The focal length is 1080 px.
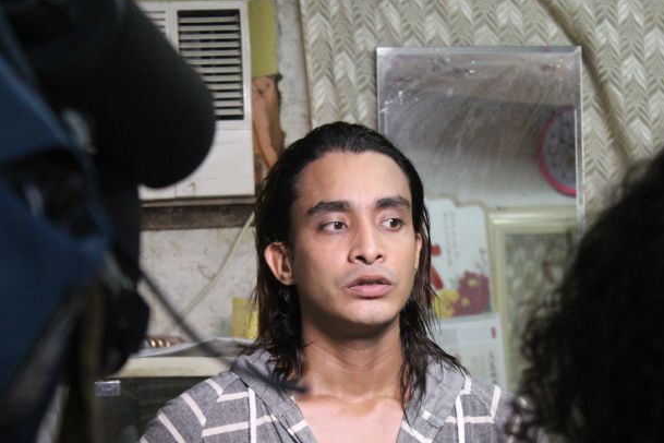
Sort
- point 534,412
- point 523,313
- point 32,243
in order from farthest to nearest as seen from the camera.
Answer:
1. point 523,313
2. point 534,412
3. point 32,243

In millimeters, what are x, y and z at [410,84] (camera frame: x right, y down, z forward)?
(217, -378, 2992)

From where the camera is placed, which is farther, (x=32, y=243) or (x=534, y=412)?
(x=534, y=412)

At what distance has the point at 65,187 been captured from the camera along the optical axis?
1.82 ft

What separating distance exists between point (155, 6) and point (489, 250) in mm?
1136

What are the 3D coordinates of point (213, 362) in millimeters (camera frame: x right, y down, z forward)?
(-272, 323, 2454)

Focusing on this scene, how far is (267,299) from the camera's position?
6.47 feet

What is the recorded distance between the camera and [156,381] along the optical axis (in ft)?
8.30

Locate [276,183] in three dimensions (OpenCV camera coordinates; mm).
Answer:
(-101, -68, 1962)

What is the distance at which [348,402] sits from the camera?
1.80 meters

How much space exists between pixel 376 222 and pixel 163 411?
473 millimetres

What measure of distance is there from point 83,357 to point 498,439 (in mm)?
1256

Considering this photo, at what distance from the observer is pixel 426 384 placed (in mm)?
1821

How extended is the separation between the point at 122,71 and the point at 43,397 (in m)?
0.20

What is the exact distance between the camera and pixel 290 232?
1898 mm

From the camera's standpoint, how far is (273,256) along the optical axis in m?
1.94

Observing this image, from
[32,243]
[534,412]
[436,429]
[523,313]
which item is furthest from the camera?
[523,313]

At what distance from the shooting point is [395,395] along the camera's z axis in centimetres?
183

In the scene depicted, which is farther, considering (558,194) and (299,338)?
(558,194)

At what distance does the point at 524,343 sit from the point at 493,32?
2099mm

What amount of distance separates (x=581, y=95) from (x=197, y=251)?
46.1 inches

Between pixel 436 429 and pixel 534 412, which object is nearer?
pixel 534 412

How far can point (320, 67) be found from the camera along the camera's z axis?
298 cm
